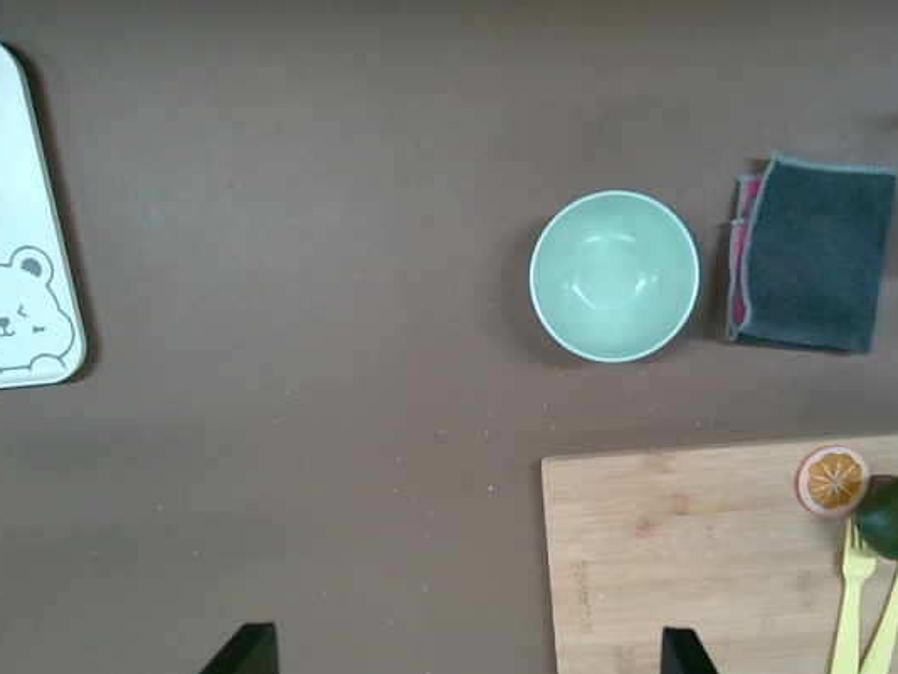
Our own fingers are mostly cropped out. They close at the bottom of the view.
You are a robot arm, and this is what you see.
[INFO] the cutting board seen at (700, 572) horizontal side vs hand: right
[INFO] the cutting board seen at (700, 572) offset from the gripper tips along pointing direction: 36.2 centimetres
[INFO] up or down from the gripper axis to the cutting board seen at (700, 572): down
